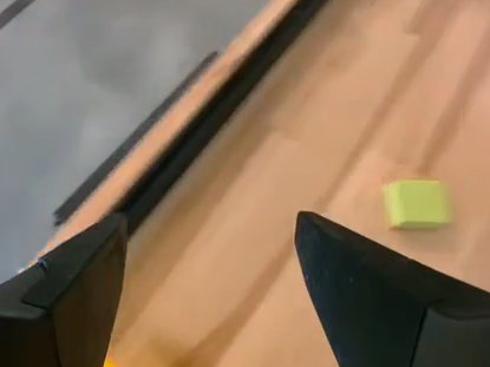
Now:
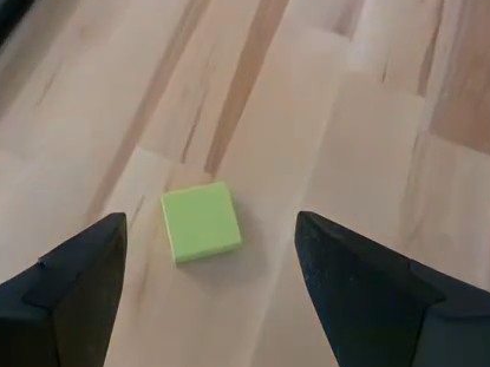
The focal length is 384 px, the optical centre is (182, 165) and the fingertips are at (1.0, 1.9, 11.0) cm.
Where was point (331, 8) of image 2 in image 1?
out of view
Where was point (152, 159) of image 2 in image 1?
[377, 158]
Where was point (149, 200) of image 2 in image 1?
[374, 184]
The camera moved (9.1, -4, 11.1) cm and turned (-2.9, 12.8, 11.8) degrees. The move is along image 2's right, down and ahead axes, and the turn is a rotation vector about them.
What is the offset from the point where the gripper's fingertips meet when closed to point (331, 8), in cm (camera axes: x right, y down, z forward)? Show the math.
In image 1: out of view, so can't triangulate
Depth by eye ≈ 23.8 cm
Right of the camera = (x − centre x) × depth / focal length = (331 − 182) × 23.8 / 384 = 9.2 cm
Down from the camera = (y − centre y) × depth / focal length = (8 − 165) × 23.8 / 384 = -9.7 cm
Offset = (right, down, depth) − fingertips = (9.2, -9.7, 23.8) − (1.0, 1.9, 11.0) = (8.2, -11.6, 12.8) cm
Is that point where the fingertips would close? no
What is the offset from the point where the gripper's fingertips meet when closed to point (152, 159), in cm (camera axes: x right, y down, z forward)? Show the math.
In image 1: (377, 158)
Lens distortion: small
Corrected for the turn = (377, 158) rotated by (2.9, -12.8, -11.8) degrees = (273, 112)
Shift in x = 273 − 152 = 121 px
Pixels from centre = 273 − 182 = 91 px
Depth = (focal length × move right − pixels from centre × move ahead) / shift = (384 × 9.1 − 91 × 11.1) / 121 = (3494.4 − 1010.1) / 121 = 2484.3 / 121 = 20.5 cm
Right of the camera = (x − centre x) × depth / focal length = (152 − 182) × 20.5 / 384 = -1.6 cm
Down from the camera = (y − centre y) × depth / focal length = (159 − 165) × 20.5 / 384 = -0.3 cm
Offset = (right, down, depth) − fingertips = (-1.6, -0.3, 20.5) − (1.0, 1.9, 11.0) = (-2.6, -2.2, 9.5) cm
Is that point where the fingertips would close? no
